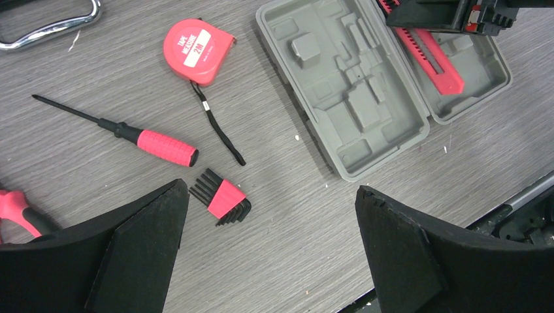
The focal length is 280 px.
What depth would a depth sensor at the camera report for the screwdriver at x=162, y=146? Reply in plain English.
The image puts the screwdriver at x=162, y=146 at a depth of 26 cm.
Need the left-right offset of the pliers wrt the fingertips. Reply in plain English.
The left-right offset of the pliers with respect to the end effector is 22 cm to the left.
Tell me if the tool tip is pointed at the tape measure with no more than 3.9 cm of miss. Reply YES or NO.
NO.
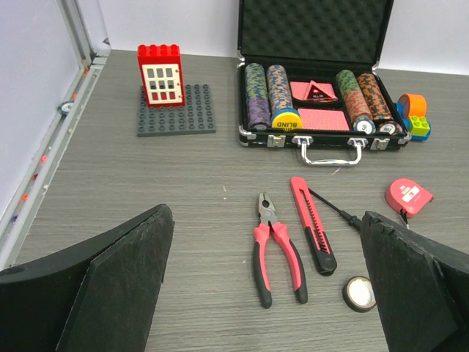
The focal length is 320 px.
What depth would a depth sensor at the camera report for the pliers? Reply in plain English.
The image puts the pliers at a depth of 43 cm.
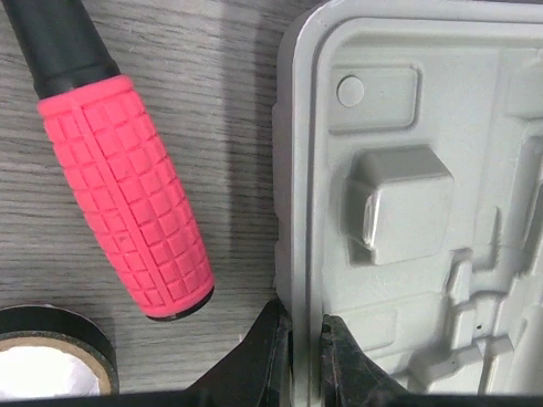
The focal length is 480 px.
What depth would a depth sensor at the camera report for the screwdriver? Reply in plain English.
The image puts the screwdriver at a depth of 10 cm.
